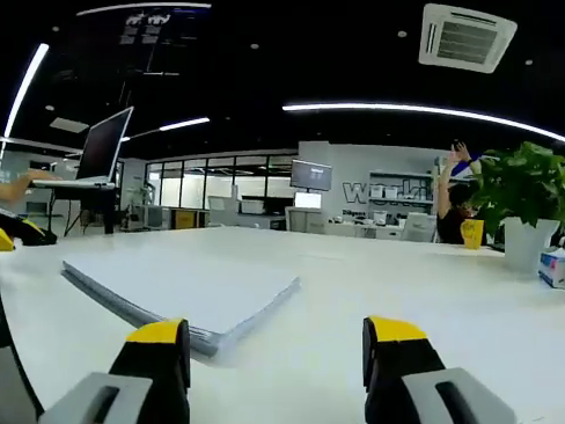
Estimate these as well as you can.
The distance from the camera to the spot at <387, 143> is 497.4cm.
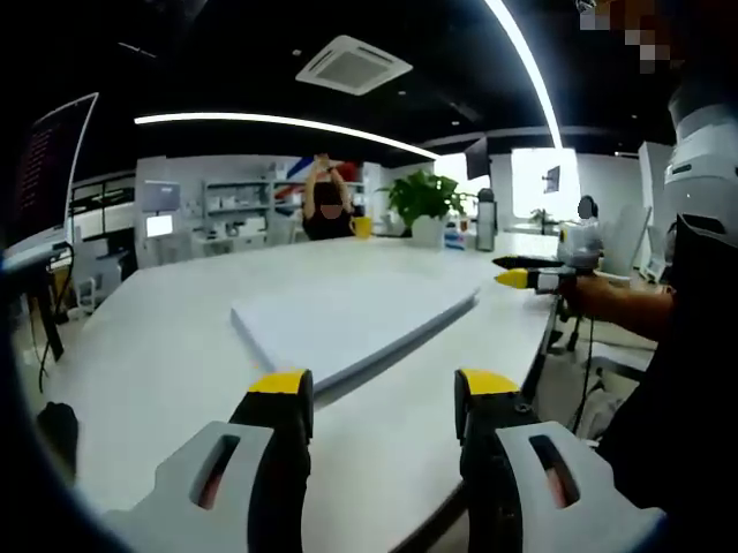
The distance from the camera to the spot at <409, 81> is 264.5cm.
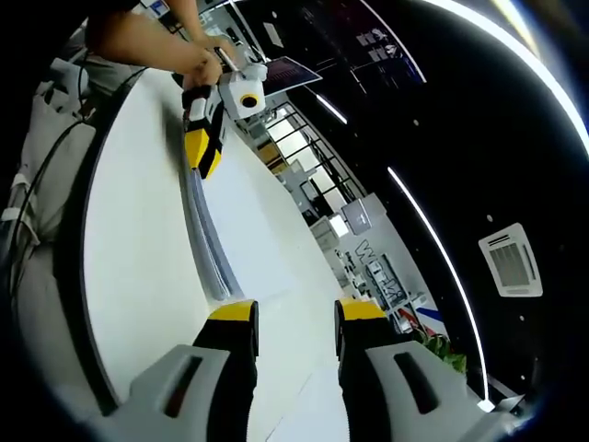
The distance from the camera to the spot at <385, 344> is 6.2cm.
